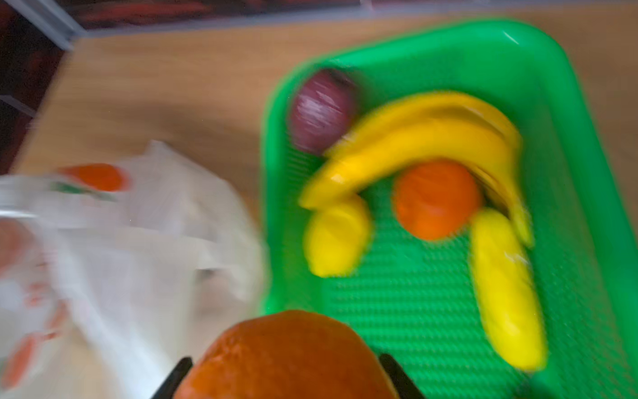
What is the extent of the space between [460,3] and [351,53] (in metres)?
0.220

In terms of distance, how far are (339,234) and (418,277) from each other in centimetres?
9.8

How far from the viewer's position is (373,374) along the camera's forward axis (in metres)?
0.074

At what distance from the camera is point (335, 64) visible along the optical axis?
12.52 inches

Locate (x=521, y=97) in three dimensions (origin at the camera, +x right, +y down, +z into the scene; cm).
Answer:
(18.3, -8.8, 30.3)

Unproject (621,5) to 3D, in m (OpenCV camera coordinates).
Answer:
(0.335, -0.205, 0.384)

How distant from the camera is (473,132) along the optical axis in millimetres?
264

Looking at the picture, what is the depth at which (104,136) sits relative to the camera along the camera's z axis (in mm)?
506

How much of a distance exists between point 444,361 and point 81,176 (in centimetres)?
36.3

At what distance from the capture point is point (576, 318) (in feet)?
0.837

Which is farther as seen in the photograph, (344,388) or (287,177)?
(287,177)

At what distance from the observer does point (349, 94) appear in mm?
290

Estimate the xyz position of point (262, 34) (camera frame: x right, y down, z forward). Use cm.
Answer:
(-9.6, -25.6, 49.3)

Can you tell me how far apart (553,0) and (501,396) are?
1.396ft

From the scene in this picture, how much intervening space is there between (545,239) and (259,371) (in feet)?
0.987

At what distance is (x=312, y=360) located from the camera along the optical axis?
0.069m

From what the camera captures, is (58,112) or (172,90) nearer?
(172,90)

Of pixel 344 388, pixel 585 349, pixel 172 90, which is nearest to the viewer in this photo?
pixel 344 388

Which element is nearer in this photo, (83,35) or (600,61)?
(600,61)

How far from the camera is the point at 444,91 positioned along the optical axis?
352mm

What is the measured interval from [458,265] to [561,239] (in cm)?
8.6

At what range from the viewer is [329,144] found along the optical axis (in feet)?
0.993

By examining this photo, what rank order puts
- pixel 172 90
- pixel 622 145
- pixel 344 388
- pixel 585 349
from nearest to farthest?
pixel 344 388 → pixel 585 349 → pixel 622 145 → pixel 172 90
